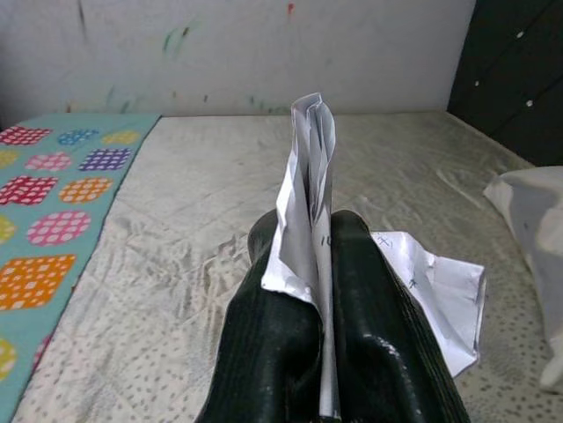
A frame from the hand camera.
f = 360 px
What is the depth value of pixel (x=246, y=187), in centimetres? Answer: Estimated at 97.2 centimetres.
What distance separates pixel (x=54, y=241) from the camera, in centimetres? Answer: 77.4 centimetres or so.
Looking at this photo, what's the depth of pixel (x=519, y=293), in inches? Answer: It's 26.5 inches away.
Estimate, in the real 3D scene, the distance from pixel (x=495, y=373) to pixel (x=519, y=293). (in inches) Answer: Just about 8.2 inches.
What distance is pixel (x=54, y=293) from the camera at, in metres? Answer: It's about 0.651 metres away.
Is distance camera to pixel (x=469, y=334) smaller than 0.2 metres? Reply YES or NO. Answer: YES
